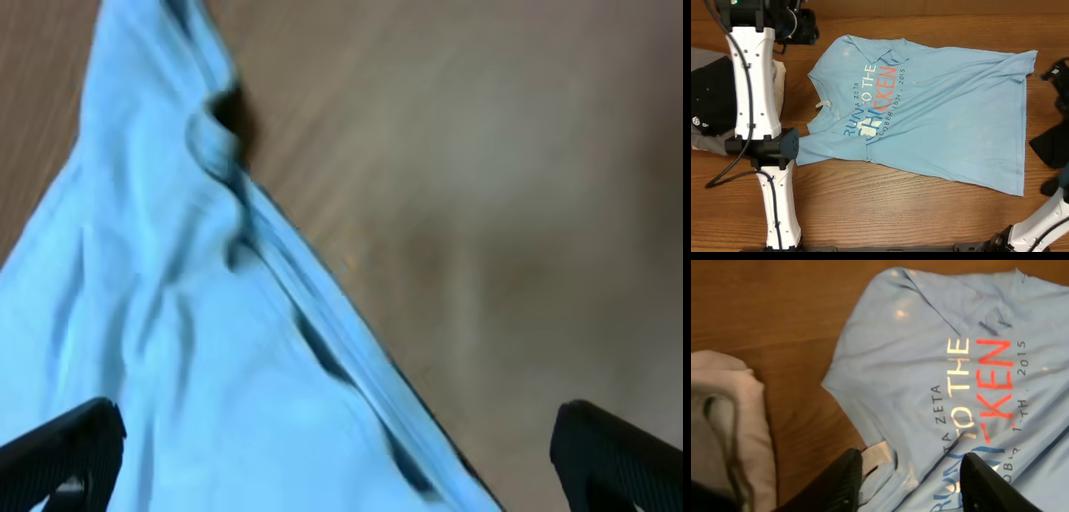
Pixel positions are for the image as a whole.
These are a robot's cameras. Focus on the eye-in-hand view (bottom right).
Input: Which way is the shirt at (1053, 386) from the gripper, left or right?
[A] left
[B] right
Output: [B] right
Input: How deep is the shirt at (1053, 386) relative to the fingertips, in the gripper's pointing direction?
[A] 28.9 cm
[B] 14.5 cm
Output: [A] 28.9 cm
